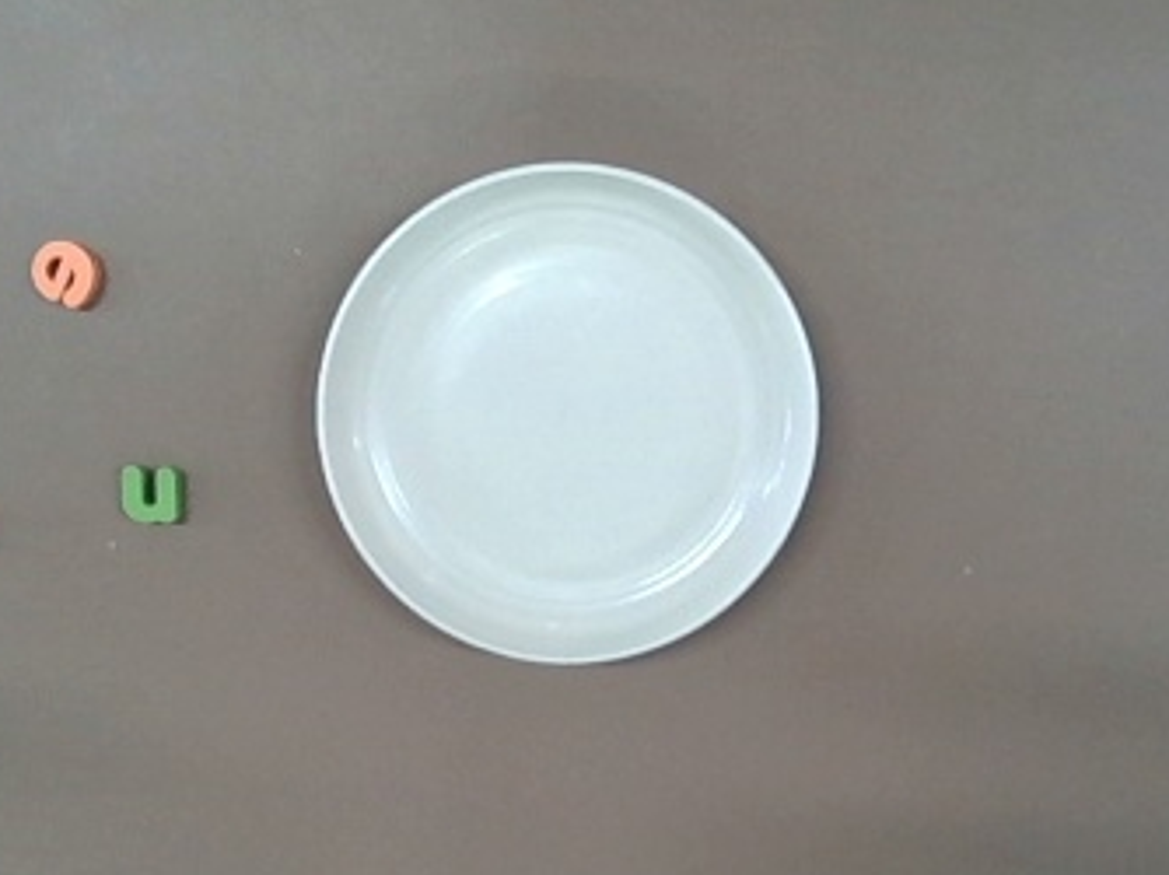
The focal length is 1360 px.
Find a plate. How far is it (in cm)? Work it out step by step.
Pixel: (568, 400)
Opposite edges: (320, 414), (817, 414)
Size in pixels = 817 - 320 = 497 px
Real size: about 19.8 cm
Distance = focal length * real size / size in pixels = 1360 * 19.8 / 497 = 54.2 cm
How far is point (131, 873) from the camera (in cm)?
61.3
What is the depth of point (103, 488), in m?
0.577
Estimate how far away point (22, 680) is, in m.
0.597
